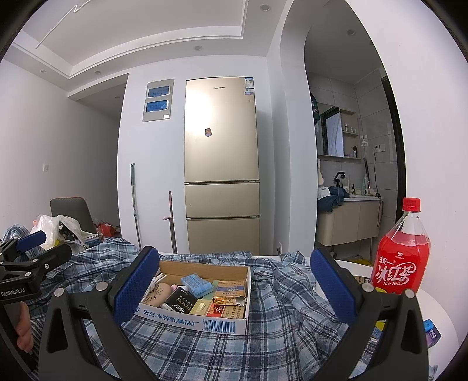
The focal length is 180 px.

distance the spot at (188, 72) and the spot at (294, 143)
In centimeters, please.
143 cm
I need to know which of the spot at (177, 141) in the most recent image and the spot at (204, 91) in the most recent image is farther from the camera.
the spot at (177, 141) in the most recent image
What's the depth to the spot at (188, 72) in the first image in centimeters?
164 cm
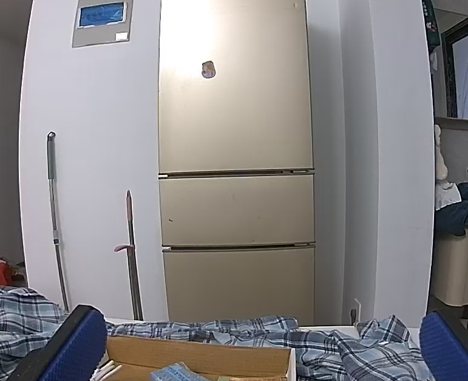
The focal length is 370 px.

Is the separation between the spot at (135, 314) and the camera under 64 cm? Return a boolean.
false
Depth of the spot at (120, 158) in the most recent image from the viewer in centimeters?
176 cm
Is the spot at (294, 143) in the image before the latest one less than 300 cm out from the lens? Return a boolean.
true
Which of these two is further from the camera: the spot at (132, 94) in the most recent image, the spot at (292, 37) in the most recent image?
the spot at (132, 94) in the most recent image
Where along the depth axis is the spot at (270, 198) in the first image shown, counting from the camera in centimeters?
179 cm
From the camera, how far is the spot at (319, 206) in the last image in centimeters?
177 cm
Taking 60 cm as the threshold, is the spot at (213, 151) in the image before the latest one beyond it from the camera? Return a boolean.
true
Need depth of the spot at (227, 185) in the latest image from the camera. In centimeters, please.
125 cm
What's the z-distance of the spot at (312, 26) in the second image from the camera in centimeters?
171 cm
